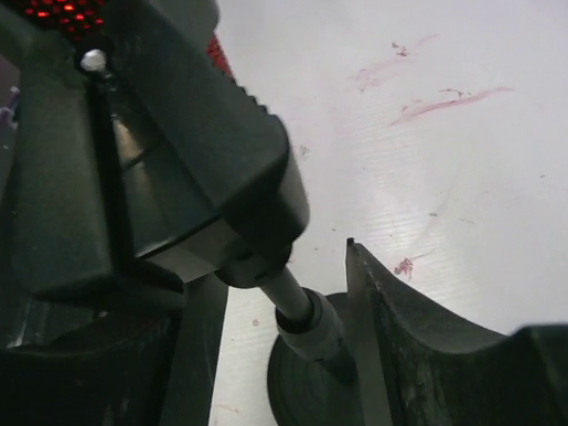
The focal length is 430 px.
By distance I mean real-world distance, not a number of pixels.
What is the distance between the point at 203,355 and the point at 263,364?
21.2 cm

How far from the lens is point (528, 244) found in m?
0.303

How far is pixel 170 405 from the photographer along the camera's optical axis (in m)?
0.087

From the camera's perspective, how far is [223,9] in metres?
0.537

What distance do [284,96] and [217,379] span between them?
269mm

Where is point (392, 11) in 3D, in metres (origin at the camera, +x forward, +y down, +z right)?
(0.459, -0.221, 0.118)

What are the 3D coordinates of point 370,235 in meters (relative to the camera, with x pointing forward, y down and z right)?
(0.338, 0.018, 0.068)

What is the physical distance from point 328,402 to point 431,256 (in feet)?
0.414

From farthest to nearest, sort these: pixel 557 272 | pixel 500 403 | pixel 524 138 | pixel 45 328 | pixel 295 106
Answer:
pixel 295 106, pixel 45 328, pixel 524 138, pixel 557 272, pixel 500 403

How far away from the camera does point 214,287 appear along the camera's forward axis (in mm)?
128

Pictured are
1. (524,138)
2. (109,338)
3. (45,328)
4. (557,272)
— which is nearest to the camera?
(109,338)

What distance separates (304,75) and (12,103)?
366mm

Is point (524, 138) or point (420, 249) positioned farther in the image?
point (524, 138)

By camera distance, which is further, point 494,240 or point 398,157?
point 398,157

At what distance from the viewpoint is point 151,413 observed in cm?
7.7

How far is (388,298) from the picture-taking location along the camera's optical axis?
3.66 inches

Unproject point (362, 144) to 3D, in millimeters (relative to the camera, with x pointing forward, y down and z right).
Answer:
(383, -62, 70)

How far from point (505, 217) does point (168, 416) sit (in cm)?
30.1

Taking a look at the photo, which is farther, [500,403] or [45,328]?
[45,328]

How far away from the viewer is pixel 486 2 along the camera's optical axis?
430 millimetres

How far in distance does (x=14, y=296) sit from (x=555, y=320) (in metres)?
0.433

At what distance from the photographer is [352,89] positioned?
418 millimetres

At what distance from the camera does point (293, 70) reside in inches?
17.77
